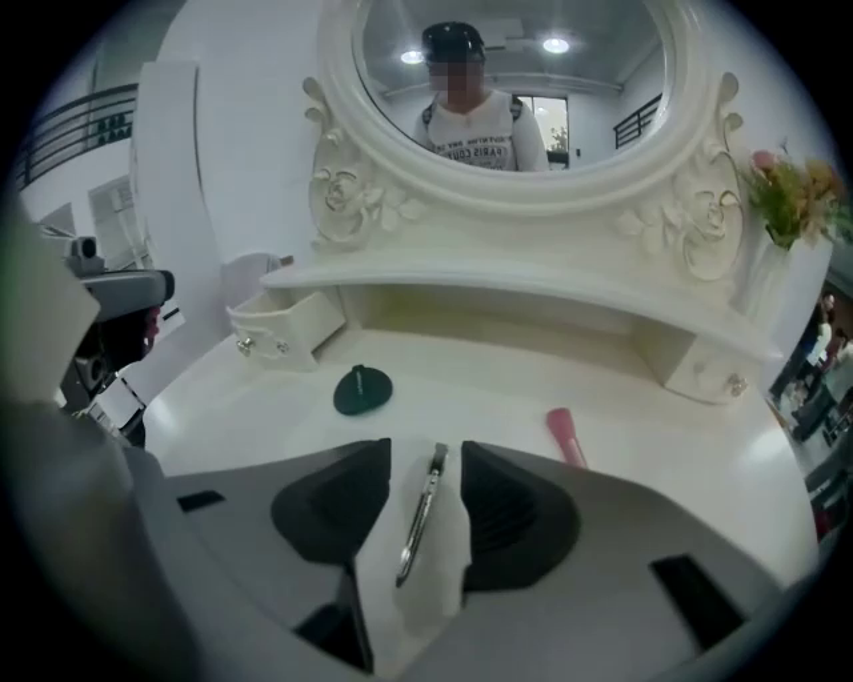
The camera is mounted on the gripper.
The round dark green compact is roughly 52 mm across.
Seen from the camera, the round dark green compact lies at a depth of 168 mm.
